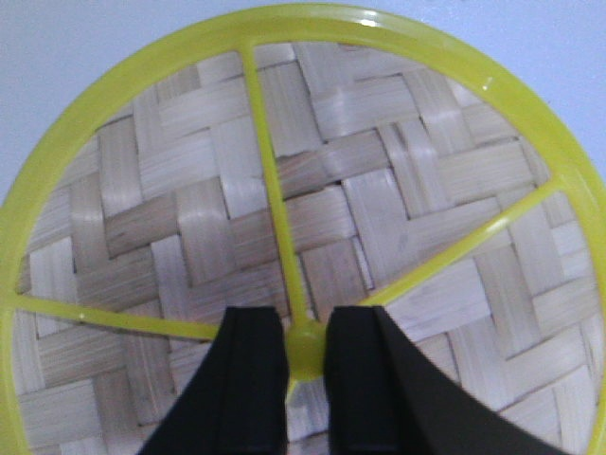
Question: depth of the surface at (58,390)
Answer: about 13.8 cm

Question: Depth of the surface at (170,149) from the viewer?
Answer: about 14.9 cm

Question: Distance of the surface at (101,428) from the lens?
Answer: about 13.3 cm

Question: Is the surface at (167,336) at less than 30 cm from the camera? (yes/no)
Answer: yes

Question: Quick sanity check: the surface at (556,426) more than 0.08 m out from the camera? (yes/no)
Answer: yes

